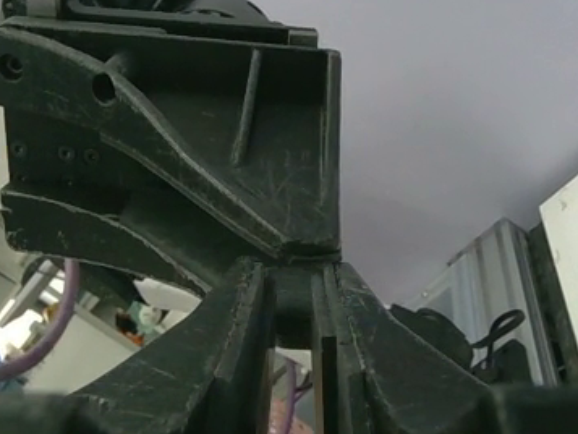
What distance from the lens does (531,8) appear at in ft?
2.150

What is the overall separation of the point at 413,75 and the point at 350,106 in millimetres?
74

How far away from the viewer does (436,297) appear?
0.810 meters

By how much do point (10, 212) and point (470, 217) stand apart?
641mm

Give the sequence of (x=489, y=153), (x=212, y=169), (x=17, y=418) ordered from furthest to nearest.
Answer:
(x=489, y=153)
(x=212, y=169)
(x=17, y=418)

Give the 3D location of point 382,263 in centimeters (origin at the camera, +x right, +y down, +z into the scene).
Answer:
(11.3, 5.4, 84.3)

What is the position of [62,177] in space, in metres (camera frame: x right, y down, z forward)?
(-0.070, -0.012, 0.219)

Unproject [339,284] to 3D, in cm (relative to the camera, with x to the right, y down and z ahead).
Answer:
(0.9, 1.2, 12.4)

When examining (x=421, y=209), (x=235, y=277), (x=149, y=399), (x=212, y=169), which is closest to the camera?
(x=149, y=399)

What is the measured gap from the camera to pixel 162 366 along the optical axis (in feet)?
0.285

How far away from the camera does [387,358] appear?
8.9 centimetres

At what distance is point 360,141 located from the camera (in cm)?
76.0

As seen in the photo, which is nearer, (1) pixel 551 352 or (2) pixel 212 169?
(2) pixel 212 169

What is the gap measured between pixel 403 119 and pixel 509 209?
0.162 meters

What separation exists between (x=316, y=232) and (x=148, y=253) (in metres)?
0.073

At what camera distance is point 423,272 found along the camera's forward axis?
33.16 inches

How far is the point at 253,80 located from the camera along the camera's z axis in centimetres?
19.6

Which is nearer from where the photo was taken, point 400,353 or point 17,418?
point 17,418

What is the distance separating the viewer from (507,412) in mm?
35

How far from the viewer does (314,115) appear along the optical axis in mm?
198

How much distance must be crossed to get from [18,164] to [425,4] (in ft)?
1.745

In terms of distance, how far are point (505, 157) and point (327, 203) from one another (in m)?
0.634

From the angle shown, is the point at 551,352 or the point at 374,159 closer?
the point at 551,352
